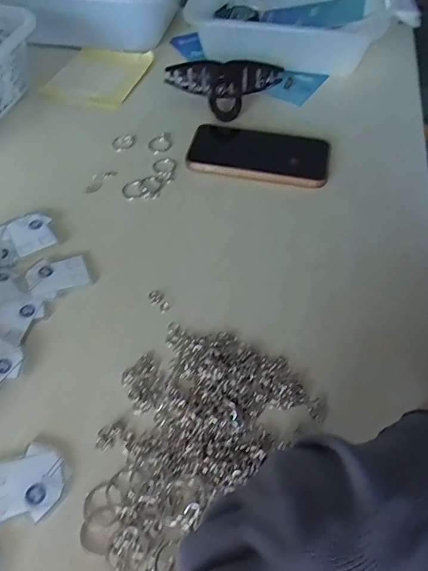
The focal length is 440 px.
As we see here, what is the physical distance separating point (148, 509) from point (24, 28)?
0.538 meters

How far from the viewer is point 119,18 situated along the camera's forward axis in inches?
23.36

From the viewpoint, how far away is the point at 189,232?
18.03 inches

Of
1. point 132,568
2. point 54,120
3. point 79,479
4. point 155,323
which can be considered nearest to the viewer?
point 132,568

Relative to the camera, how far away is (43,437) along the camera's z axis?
29.2 centimetres

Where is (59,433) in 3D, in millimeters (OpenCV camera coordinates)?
(-103, 99, 294)

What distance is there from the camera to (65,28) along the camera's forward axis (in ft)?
2.009

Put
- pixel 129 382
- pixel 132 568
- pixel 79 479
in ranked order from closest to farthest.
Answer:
pixel 132 568 → pixel 79 479 → pixel 129 382

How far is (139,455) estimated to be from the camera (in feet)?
0.932

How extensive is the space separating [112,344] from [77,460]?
8.6 centimetres

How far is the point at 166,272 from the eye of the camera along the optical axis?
0.473m

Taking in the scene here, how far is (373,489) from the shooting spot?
174 millimetres

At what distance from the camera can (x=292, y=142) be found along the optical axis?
0.486 m

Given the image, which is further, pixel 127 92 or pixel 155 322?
pixel 127 92

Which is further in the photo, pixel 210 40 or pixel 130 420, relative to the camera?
pixel 210 40

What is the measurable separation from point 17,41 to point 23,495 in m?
0.496

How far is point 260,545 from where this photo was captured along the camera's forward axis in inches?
6.45

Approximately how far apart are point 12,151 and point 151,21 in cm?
27.7

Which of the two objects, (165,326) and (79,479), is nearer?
(79,479)

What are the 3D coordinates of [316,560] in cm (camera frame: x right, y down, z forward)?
(3.6, 9.8, 15.6)

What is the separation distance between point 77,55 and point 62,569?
2.060ft

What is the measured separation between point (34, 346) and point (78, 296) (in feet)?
0.176

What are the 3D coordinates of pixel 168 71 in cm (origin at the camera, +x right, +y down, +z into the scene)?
(-5.7, -27.1, 55.5)
